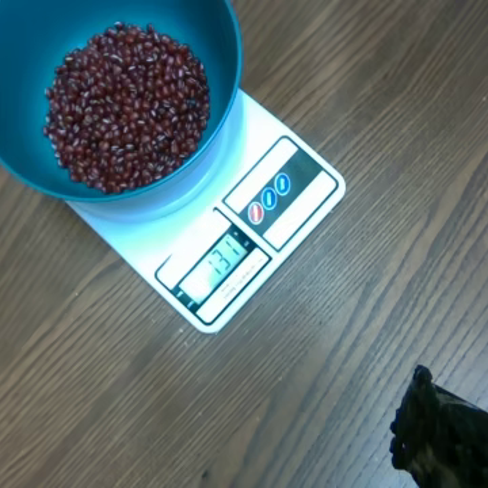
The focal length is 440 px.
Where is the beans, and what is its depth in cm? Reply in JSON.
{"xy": [126, 100], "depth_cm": 30.6}
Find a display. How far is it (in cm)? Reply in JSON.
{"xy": [214, 258], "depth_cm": 32.1}
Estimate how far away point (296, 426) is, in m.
0.313
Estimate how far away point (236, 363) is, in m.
0.325
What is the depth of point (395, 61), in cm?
34.2
